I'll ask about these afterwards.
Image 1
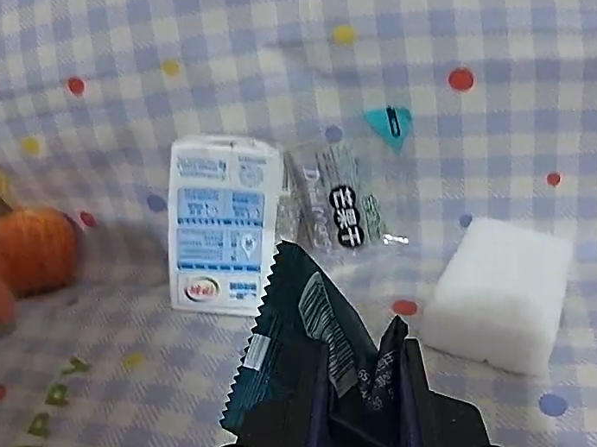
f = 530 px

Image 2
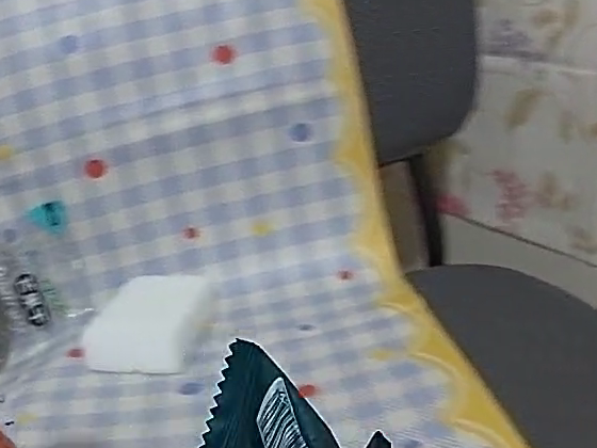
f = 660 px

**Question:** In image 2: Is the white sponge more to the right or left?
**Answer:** left

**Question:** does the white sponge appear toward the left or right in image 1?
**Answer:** right

